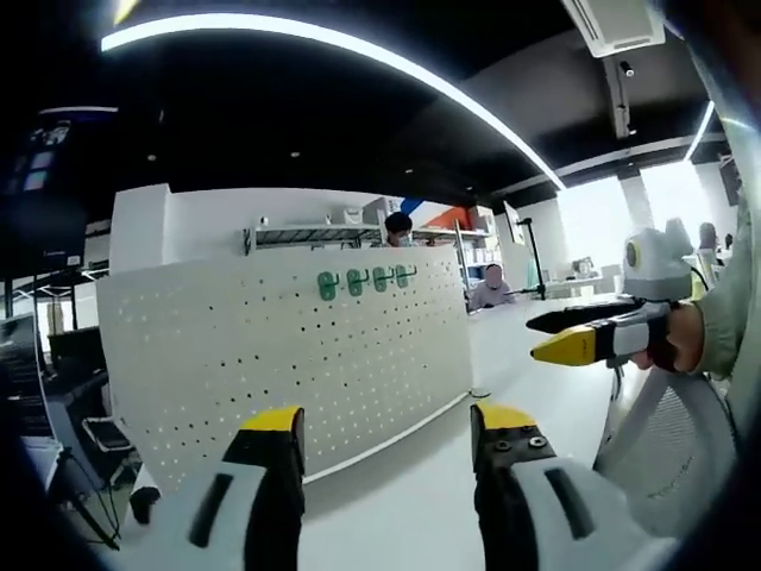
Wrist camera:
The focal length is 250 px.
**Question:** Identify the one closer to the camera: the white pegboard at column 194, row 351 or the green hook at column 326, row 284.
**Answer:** The white pegboard is closer.

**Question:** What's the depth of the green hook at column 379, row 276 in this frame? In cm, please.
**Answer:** I'd say 44.5 cm.

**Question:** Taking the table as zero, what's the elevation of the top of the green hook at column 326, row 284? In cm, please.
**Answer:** It reaches 32.8 cm.

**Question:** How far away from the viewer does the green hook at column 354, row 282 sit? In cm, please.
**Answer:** Estimated at 41.2 cm.

